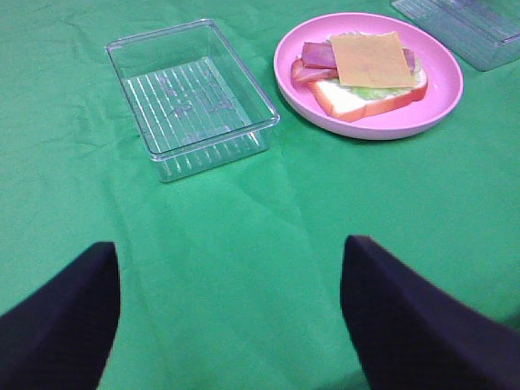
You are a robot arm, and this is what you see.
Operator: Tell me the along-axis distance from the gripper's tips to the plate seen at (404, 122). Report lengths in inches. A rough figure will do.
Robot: Still 15 inches.
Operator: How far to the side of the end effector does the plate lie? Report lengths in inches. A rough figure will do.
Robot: About 8 inches right.
